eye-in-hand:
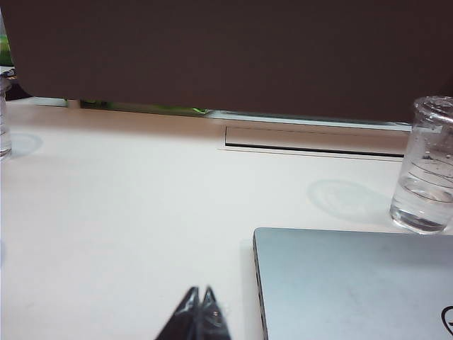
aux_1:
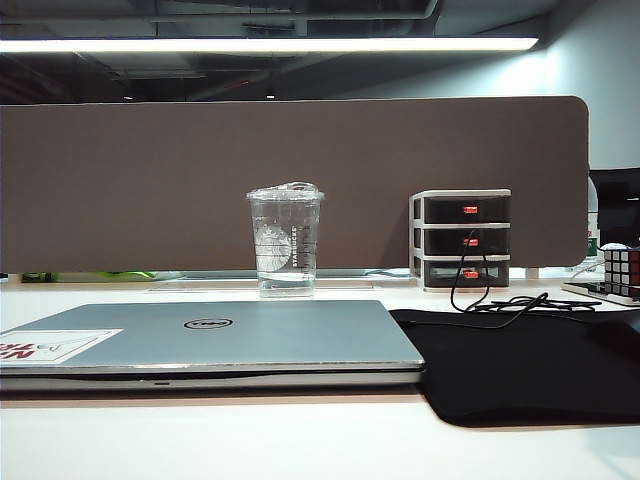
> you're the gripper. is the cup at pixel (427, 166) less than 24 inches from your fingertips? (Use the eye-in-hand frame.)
Yep
